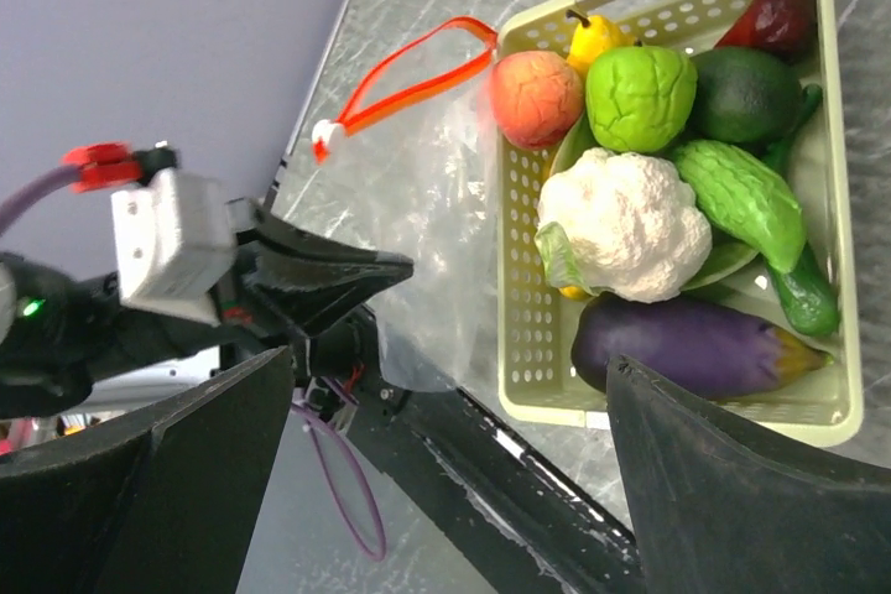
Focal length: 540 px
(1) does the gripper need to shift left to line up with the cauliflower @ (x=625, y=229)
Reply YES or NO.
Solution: NO.
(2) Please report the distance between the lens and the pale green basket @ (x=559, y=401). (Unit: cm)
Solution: 38.1
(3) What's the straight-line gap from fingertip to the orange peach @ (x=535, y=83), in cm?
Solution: 25.2
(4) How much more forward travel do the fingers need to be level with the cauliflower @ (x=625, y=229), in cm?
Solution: 13.9
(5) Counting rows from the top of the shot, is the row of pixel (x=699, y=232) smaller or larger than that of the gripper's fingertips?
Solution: Smaller.
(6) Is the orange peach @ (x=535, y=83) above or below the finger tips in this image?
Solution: Above.
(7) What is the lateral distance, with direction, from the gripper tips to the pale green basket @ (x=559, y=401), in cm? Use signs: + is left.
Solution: -7.2
